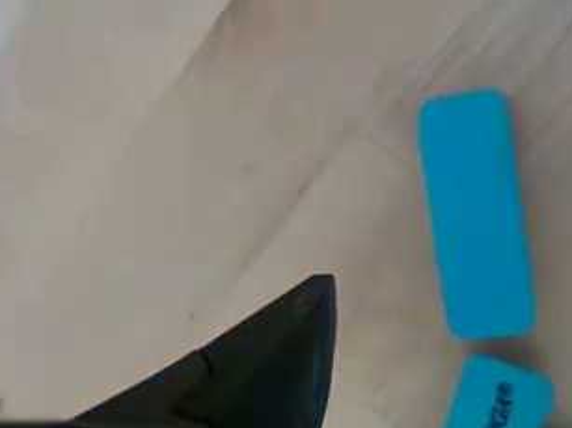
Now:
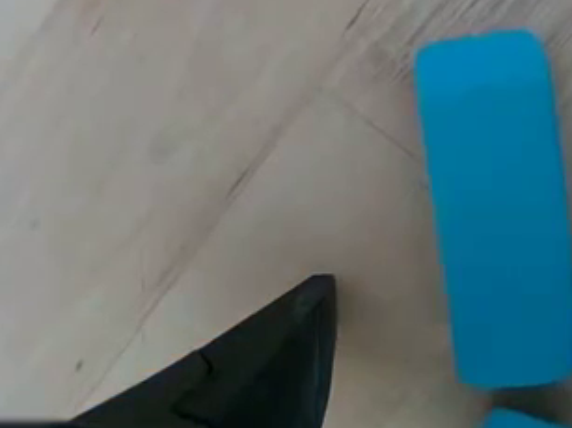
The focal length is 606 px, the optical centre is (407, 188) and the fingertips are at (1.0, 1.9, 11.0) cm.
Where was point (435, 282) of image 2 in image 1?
[431, 264]
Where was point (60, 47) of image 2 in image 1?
[184, 101]
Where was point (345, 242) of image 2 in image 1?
[370, 236]
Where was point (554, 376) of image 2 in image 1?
[516, 331]
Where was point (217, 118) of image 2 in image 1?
[286, 150]
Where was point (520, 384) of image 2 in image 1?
[492, 335]
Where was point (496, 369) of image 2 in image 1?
[476, 326]
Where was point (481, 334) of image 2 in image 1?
[459, 299]
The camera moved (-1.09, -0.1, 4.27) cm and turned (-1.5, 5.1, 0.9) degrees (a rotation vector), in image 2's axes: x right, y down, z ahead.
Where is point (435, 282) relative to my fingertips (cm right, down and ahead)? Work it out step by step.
Match in image 1: (431, 264)
Lens distortion: small
Corrected for the turn = (431, 264) rotated by (1.5, -5.1, -0.9) degrees = (378, 248)
Parallax in x = 378 − 435 = -57 px
Pixels from centre = 378 − 407 = -29 px
Depth = (focal length × move right − pixels from centre × move ahead) / parallax = (606 × (-1.09) − (-29) × 4.27) / (-57) = (-660.54 − (-123.83)) / (-57) = -536.71 / (-57) = 9.4 cm
Right of the camera = (x − centre x) × depth / focal length = (435 − 407) × 9.4 / 606 = 0.4 cm
Down from the camera = (y − centre y) × depth / focal length = (282 − 188) × 9.4 / 606 = 1.5 cm
Offset = (right, down, depth) − fingertips = (0.4, 1.5, 9.4) − (1.0, 1.9, 11.0) = (-0.6, -0.4, -1.6) cm
Would the fingertips close on that exact spot? yes
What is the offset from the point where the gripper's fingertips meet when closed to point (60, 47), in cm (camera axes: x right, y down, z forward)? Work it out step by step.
Match in image 1: (184, 101)
Lens distortion: small
Corrected for the turn = (184, 101) rotated by (1.5, -5.1, -0.9) degrees = (118, 85)
Parallax in x = 118 − 60 = 58 px
Pixels from centre = 118 − 407 = -289 px
Depth = (focal length × move right − pixels from centre × move ahead) / parallax = (606 × (-1.09) − (-289) × 4.27) / 58 = (-660.54 − (-1234.03)) / 58 = 573.49 / 58 = 9.9 cm
Right of the camera = (x − centre x) × depth / focal length = (60 − 407) × 9.9 / 606 = -5.7 cm
Down from the camera = (y − centre y) × depth / focal length = (47 − 188) × 9.9 / 606 = -2.3 cm
Offset = (right, down, depth) − fingertips = (-5.7, -2.3, 9.9) − (1.0, 1.9, 11.0) = (-6.7, -4.2, -1.1) cm
Would the fingertips close on that exact spot? no
